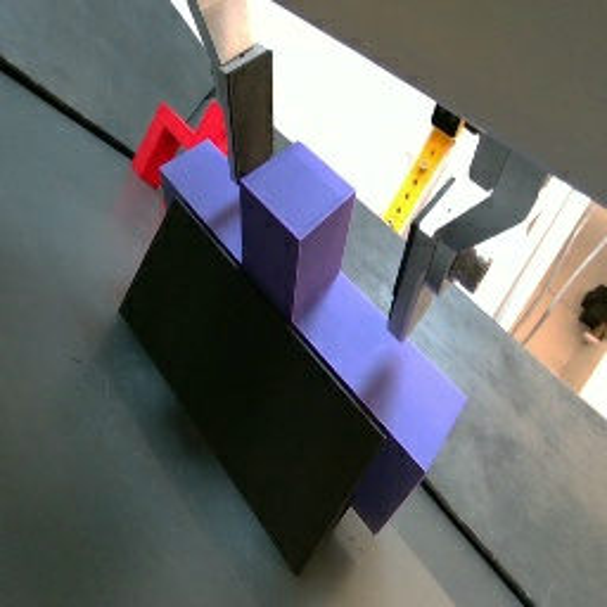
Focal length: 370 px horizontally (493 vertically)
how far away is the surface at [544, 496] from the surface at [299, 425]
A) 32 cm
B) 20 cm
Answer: A
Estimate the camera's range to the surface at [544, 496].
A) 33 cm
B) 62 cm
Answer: A
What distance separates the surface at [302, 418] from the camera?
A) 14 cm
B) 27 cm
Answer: A
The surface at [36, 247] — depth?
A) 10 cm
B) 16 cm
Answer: B
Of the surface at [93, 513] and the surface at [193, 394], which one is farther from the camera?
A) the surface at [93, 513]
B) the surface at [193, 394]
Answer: B
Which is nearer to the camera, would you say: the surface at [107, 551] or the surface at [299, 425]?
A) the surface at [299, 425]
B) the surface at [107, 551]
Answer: B
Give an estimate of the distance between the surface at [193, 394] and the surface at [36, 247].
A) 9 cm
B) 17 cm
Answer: A
